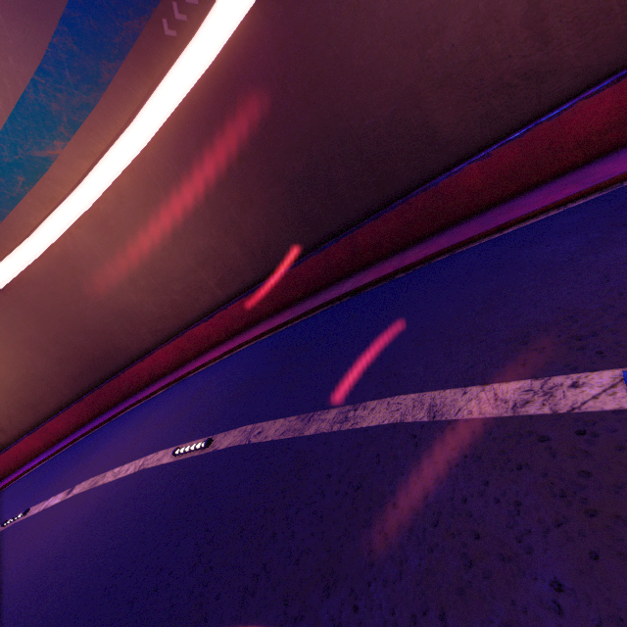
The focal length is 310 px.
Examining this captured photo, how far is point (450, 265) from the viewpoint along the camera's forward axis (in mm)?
6750

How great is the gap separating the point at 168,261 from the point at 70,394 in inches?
398

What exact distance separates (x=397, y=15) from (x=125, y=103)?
343 inches

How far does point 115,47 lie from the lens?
30.3 ft

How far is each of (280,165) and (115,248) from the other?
8469 mm

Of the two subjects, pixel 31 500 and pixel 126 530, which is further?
pixel 31 500

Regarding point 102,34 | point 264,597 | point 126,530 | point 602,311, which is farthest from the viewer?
point 102,34

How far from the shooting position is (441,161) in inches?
332

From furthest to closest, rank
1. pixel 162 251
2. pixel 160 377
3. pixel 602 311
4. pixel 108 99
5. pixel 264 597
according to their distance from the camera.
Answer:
pixel 160 377 → pixel 162 251 → pixel 108 99 → pixel 602 311 → pixel 264 597

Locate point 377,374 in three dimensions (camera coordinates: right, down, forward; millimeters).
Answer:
(981, 936, 4793)

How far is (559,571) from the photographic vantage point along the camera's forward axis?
6.15 ft

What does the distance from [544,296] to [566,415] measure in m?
2.02

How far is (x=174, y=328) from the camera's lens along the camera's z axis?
1475cm

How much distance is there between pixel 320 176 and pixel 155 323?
1032 centimetres

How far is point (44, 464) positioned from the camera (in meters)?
14.6

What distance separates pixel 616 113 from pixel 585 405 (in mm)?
6943

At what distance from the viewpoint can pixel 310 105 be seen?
8.98m

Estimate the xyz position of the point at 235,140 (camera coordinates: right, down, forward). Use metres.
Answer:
(-2.55, -5.67, 10.28)

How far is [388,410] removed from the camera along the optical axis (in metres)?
3.96

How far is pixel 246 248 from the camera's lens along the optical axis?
1210 centimetres

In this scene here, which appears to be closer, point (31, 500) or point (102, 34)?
point (102, 34)

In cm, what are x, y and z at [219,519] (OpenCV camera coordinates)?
(-121, 268, 407)

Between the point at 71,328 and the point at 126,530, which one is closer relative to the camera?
the point at 126,530
